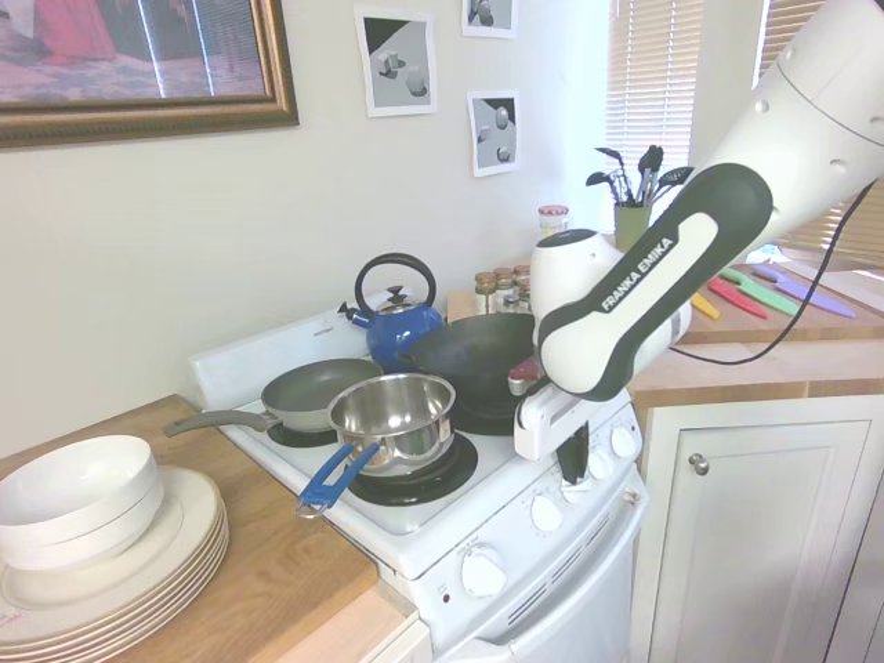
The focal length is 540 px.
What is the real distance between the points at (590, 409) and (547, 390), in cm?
9.3
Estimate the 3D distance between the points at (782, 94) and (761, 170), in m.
0.051
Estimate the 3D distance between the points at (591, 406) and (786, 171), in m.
0.397
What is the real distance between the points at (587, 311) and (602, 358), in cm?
4.4
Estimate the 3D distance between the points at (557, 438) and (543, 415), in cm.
5.4
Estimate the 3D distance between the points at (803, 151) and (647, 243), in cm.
11.5
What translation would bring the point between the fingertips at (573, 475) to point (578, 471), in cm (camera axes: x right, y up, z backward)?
0.1, 1.0, 1.8
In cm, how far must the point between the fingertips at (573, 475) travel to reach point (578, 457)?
4.1
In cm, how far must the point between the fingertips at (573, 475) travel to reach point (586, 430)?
7.5
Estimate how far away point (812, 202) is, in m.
0.381
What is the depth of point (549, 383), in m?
0.646
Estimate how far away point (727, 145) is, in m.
0.396
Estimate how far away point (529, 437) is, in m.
0.636
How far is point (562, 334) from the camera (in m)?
0.502
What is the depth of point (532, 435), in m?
0.633
